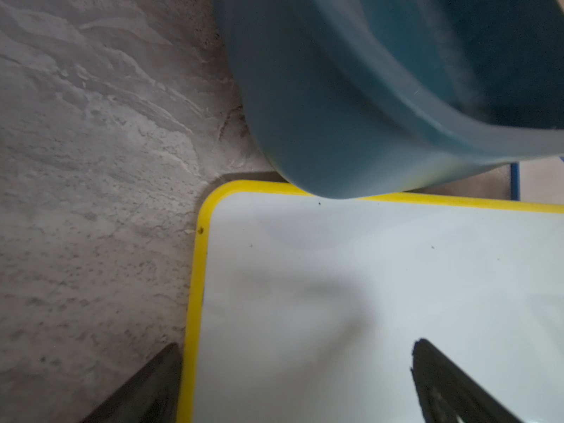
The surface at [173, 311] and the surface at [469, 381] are 4.2 inches apart.
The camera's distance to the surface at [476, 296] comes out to 5.1 inches.
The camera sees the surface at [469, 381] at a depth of 2.6 inches.
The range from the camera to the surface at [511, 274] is 5.4 inches.
